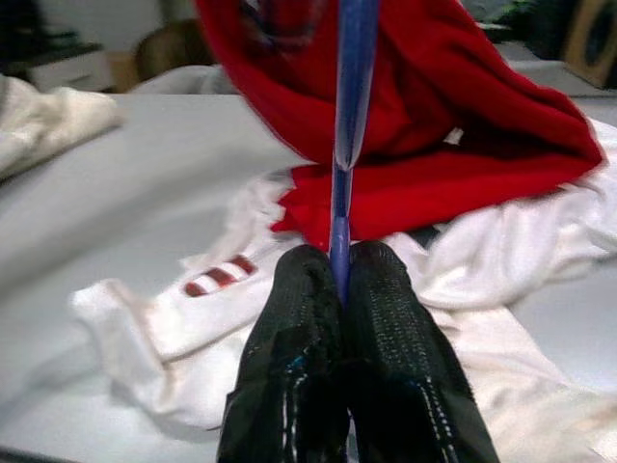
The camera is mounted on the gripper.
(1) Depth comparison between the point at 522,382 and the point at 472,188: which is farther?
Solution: The point at 472,188 is farther.
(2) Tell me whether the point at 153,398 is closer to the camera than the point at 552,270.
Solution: yes
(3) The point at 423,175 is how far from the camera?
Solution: I'd say 331 mm.
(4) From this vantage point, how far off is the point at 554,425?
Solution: Roughly 180 mm from the viewpoint.
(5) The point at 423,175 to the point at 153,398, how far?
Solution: That's roughly 254 mm.
